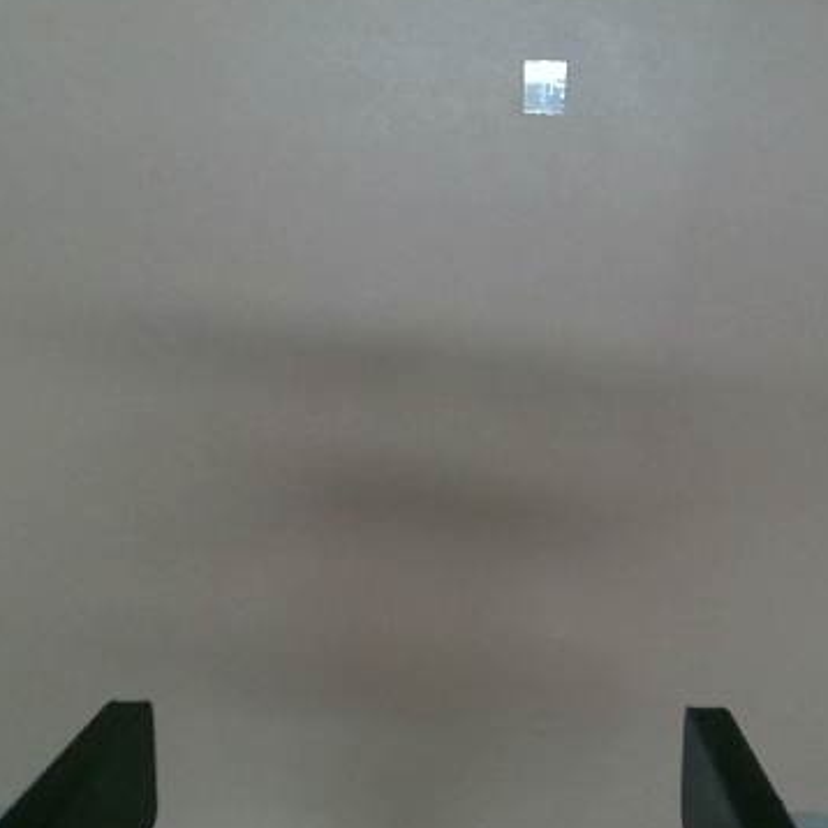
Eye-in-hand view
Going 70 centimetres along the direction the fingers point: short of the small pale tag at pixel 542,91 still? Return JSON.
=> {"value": false}
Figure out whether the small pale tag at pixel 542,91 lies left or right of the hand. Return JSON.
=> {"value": "right"}
